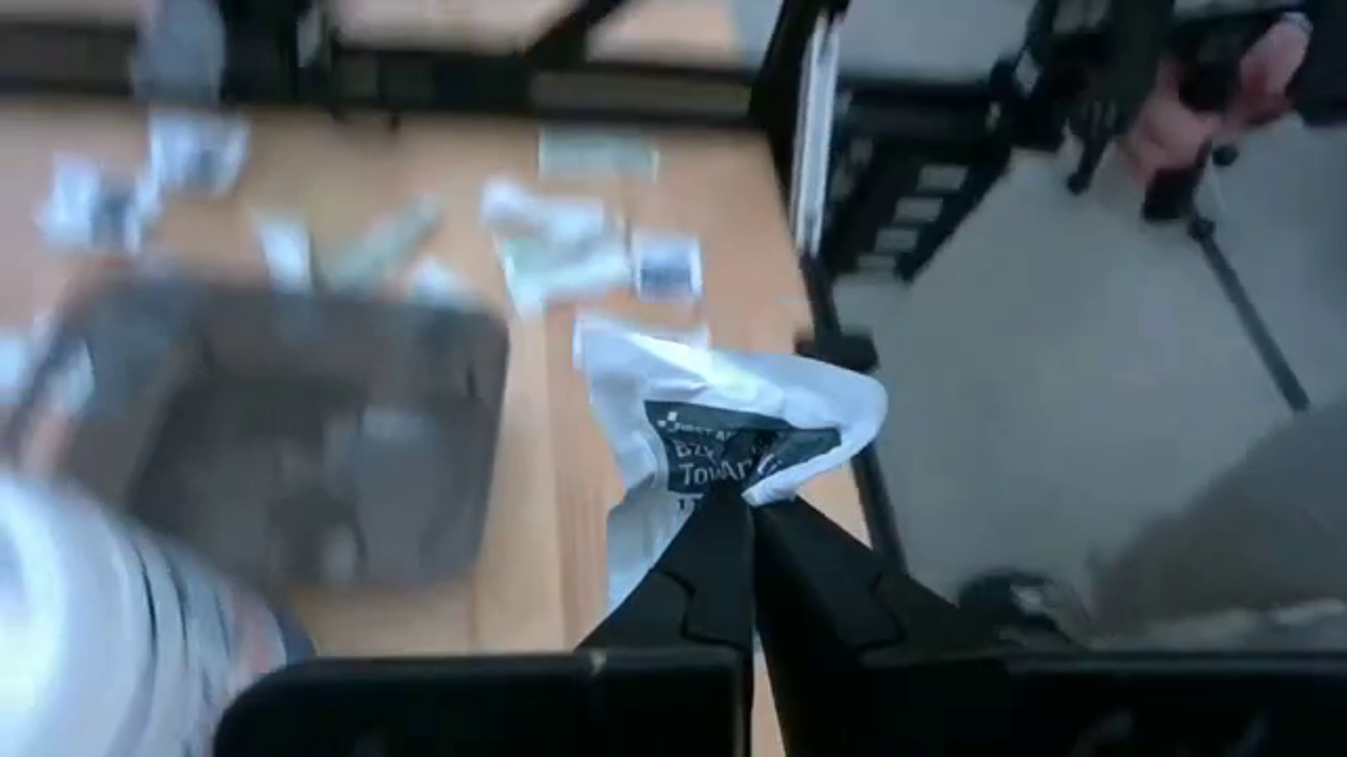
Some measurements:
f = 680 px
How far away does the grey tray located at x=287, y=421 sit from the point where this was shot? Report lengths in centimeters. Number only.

37.8

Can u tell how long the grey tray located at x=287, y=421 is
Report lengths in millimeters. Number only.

243

